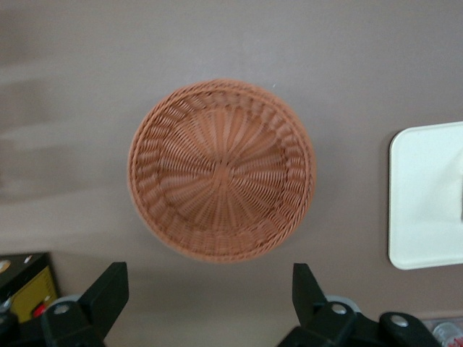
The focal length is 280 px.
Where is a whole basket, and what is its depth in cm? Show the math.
Pixel: (221, 170)
Edge pixels: (127, 170), (315, 170)
Size in pixels = 315 - 127 = 188 px
Actual size ~ 29.0 cm
Distance from the camera = focal length * actual size / size in pixels = 280 * 29.0 / 188 = 43.2 cm
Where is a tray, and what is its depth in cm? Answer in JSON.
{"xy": [426, 195], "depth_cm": 49.9}
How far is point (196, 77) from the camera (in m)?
0.45
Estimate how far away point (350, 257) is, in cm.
53.3
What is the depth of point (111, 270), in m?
0.14
